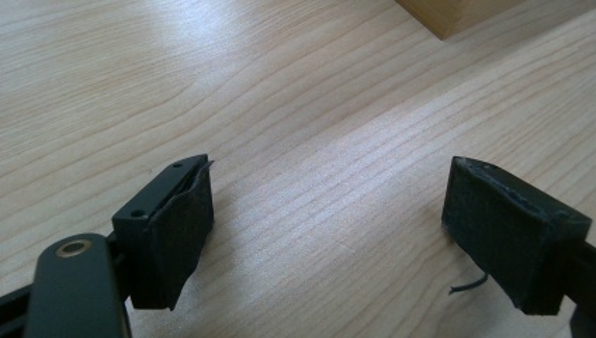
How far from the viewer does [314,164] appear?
11.7 centimetres

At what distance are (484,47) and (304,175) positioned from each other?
107 mm

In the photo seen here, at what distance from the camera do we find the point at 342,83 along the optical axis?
5.25 inches

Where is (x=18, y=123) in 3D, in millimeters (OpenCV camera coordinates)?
(-116, -19, 126)

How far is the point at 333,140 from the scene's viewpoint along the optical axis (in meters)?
0.12

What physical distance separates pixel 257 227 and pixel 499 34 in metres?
0.15

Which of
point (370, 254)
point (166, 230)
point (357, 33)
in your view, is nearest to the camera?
point (166, 230)

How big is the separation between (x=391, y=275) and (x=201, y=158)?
0.07 m

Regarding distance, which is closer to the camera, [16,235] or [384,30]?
[16,235]

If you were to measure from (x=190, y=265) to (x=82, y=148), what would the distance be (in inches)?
3.17

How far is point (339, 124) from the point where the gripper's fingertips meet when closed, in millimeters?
29

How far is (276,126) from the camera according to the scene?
0.408 ft

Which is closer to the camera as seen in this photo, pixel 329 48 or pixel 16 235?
pixel 16 235

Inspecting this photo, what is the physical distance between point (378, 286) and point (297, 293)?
0.03 m

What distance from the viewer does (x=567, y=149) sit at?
0.12 m

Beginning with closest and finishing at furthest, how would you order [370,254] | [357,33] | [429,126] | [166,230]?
[166,230] → [370,254] → [429,126] → [357,33]

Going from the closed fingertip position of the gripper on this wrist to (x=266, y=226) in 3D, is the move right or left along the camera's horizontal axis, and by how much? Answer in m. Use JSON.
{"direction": "left", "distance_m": 0.021}

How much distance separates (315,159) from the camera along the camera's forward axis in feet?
0.39

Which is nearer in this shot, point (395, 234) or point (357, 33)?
point (395, 234)

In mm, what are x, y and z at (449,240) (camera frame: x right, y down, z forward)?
(52, 24, 104)

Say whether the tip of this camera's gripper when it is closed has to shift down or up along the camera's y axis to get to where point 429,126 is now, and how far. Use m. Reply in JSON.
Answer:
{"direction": "up", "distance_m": 0.025}

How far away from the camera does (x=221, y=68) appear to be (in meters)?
0.14

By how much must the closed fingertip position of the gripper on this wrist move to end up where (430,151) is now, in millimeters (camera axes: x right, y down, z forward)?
(42, -14, 5)

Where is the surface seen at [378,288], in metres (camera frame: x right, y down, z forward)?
(0.026, 0.038, 0.097)

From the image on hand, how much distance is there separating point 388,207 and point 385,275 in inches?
0.92

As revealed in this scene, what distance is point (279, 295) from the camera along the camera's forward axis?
97mm

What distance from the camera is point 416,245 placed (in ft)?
0.34
